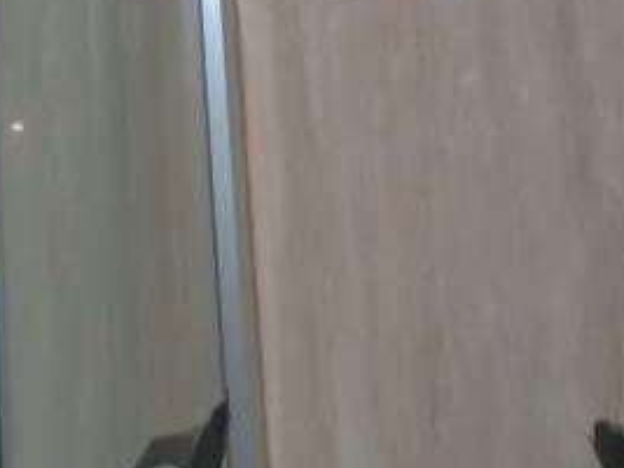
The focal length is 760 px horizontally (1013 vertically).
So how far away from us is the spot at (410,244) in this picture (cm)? around 81.3 centimetres
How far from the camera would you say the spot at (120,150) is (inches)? around 25.0 inches
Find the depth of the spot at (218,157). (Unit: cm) around 81.6 centimetres
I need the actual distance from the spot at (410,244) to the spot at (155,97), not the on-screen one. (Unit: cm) around 28.7 centimetres
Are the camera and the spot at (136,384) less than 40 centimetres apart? nope
